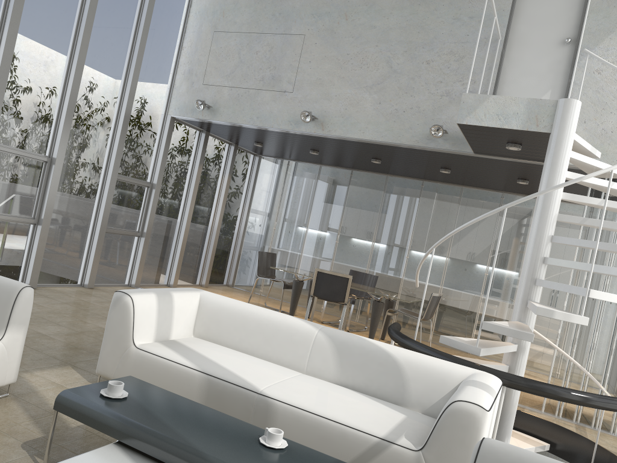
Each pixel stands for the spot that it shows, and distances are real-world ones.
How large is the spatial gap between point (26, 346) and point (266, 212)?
6467 millimetres

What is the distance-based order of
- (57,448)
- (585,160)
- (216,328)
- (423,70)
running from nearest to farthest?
(57,448) < (216,328) < (585,160) < (423,70)

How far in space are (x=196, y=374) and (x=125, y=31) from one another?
218 inches

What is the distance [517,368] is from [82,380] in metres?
3.55

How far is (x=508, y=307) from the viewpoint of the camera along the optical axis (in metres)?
8.53

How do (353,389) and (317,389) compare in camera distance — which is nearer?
(317,389)

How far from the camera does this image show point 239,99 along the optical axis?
303 inches

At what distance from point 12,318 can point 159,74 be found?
5578 mm

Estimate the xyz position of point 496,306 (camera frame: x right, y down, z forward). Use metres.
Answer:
(3.02, 1.21, 8.59)

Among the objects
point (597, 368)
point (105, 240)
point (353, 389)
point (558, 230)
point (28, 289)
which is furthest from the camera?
point (558, 230)

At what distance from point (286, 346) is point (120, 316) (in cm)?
119

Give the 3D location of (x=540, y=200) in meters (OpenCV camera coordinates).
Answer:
(2.05, -0.27, 4.73)

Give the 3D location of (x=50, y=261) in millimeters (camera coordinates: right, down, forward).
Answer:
(-3310, 382, 6850)

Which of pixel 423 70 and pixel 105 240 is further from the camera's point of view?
pixel 105 240

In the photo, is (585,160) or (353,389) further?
(585,160)

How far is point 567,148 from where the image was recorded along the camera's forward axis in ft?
15.4

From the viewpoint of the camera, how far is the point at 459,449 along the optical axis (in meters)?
2.72

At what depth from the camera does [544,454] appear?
6403mm

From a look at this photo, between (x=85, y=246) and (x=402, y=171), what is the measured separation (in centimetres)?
499

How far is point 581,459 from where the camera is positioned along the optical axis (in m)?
5.15

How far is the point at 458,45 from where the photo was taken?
21.2ft

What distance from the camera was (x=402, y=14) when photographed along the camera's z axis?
6784 millimetres

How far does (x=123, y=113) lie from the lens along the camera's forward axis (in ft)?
24.1
